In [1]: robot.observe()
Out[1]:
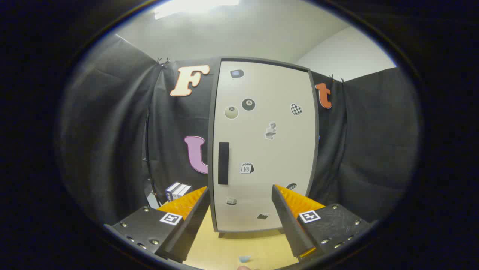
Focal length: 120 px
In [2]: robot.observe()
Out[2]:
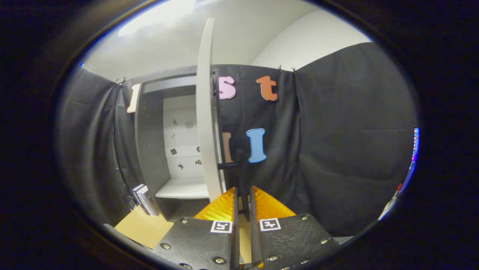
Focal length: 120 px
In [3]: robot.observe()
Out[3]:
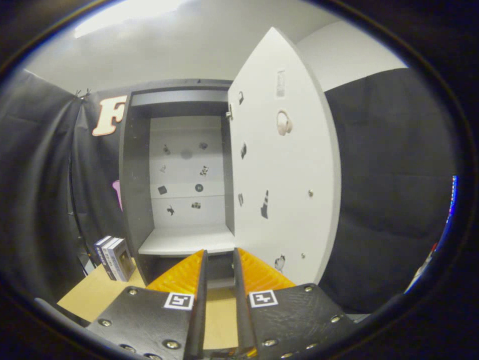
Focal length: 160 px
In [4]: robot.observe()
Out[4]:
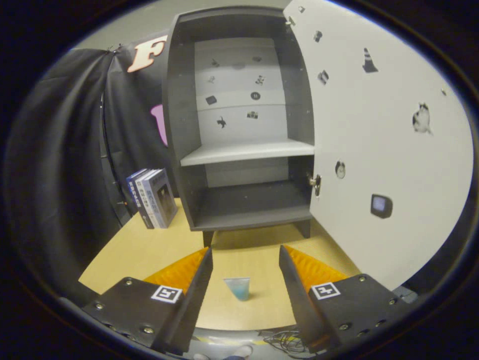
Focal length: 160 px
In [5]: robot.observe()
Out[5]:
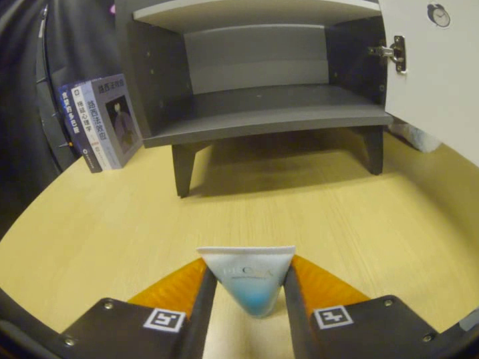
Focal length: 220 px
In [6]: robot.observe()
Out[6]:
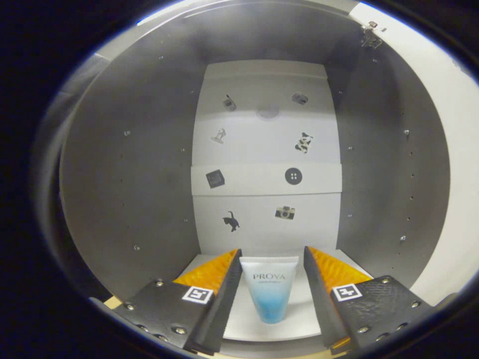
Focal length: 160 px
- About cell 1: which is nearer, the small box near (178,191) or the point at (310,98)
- the point at (310,98)
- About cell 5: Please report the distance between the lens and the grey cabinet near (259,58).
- 429 millimetres
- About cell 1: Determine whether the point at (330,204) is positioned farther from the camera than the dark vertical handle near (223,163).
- yep
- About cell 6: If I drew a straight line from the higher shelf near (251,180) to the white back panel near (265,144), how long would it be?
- 98 millimetres
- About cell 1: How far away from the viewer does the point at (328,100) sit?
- 879 millimetres
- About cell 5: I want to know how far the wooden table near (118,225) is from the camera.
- 316 millimetres
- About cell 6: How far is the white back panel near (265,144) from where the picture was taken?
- 356 millimetres
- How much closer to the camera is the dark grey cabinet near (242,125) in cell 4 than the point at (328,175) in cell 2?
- 189 millimetres
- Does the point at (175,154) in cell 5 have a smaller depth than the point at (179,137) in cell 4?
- yep
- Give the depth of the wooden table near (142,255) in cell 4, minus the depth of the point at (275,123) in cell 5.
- 192 millimetres
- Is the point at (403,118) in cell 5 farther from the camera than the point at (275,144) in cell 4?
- nope
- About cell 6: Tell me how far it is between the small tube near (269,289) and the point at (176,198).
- 250 millimetres
